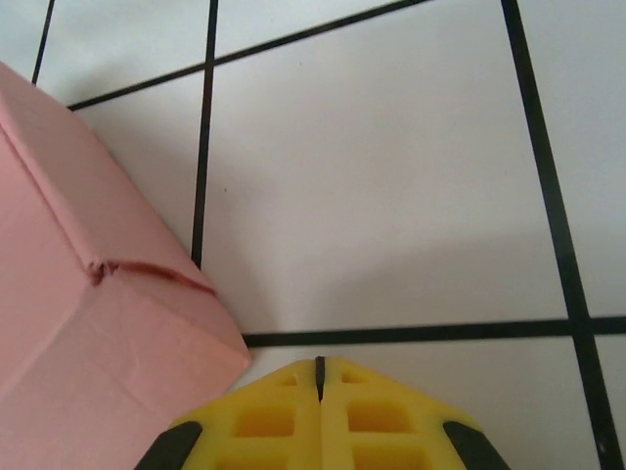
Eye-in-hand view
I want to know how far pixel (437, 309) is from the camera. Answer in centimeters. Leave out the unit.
9.3
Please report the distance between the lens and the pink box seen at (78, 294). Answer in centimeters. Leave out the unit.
7.8
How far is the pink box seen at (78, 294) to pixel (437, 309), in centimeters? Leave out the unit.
7.9
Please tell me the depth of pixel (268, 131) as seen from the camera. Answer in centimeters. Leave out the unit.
12.6
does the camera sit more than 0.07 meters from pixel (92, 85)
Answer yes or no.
yes
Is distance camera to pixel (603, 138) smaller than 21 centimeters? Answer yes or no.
yes
